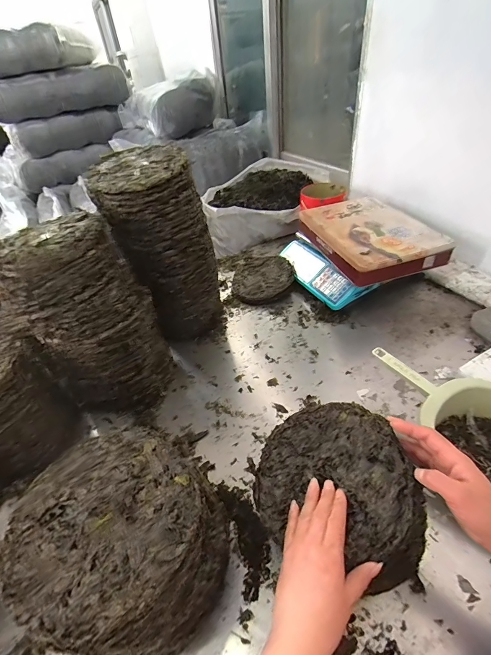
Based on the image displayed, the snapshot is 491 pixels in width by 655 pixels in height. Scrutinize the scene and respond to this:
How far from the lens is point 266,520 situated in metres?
0.41

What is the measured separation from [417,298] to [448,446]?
2.314ft

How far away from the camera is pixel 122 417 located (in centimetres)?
69.2

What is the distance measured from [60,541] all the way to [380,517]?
343 millimetres

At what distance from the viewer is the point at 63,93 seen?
6.852 feet

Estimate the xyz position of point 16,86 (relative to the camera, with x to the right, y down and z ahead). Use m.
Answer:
(-1.402, -1.474, 1.935)

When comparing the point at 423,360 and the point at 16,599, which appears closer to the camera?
the point at 16,599

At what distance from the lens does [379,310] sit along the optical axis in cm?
90.6

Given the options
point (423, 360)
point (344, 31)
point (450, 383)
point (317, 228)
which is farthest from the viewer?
point (344, 31)

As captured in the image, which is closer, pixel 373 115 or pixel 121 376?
pixel 121 376

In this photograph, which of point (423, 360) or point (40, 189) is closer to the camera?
point (423, 360)

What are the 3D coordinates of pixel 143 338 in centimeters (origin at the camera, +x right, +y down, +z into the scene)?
(-20.6, 2.1, 63.6)

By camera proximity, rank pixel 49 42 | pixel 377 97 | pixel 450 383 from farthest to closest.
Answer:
pixel 49 42
pixel 377 97
pixel 450 383

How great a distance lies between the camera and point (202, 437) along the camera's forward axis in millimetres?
643

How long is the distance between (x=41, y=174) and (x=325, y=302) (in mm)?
2346

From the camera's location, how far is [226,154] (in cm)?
169.9

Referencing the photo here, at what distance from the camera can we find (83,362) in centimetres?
58.6

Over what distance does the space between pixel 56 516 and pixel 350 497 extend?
0.33 meters

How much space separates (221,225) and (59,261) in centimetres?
86.9

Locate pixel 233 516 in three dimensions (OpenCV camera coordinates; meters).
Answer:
(-0.020, 0.310, 0.519)

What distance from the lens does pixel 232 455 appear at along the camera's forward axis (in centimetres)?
61.3

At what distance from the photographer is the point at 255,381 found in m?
0.74

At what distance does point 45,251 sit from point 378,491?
567 mm
